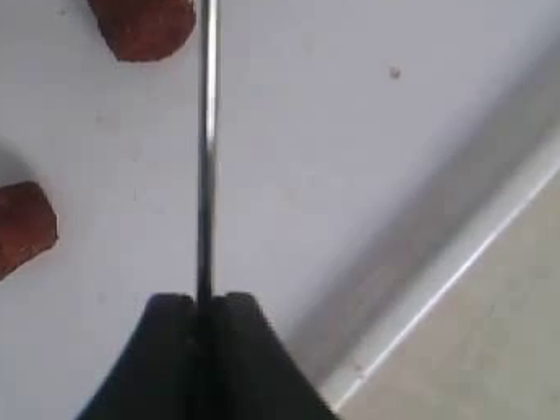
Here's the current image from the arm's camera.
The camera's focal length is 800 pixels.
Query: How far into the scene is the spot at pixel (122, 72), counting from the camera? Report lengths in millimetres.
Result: approx. 212 millimetres
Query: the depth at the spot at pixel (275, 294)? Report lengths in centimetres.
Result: approx. 20.2 centimetres
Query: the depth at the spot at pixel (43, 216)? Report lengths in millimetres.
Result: approx. 206 millimetres
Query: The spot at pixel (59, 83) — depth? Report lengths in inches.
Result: approx. 8.5 inches
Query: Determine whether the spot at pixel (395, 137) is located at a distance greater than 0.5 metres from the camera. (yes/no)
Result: no
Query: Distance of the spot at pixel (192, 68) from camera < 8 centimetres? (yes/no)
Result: no
